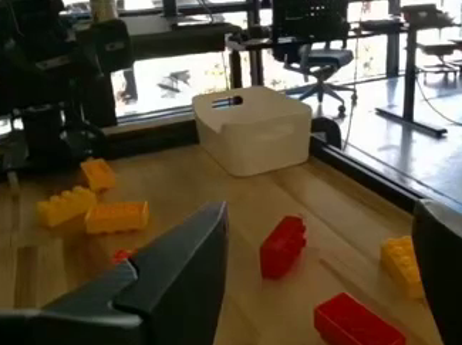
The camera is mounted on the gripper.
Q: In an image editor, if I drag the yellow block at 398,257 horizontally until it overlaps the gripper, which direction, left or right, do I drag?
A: left
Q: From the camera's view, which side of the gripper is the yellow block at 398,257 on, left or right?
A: right
